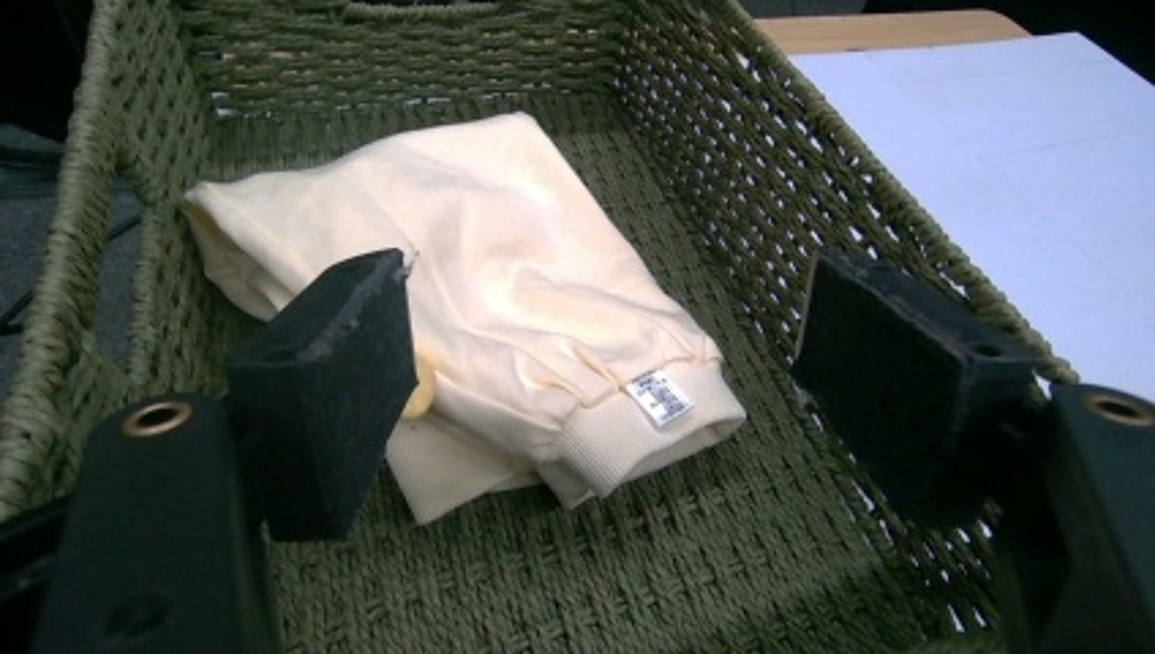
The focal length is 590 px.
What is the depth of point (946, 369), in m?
0.076
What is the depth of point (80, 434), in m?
0.135
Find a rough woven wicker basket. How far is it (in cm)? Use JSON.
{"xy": [747, 551], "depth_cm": 23.8}
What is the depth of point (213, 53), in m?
0.308
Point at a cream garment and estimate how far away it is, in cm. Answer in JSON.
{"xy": [584, 396], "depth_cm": 20.9}
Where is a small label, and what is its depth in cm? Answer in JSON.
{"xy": [663, 401], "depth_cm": 22.3}
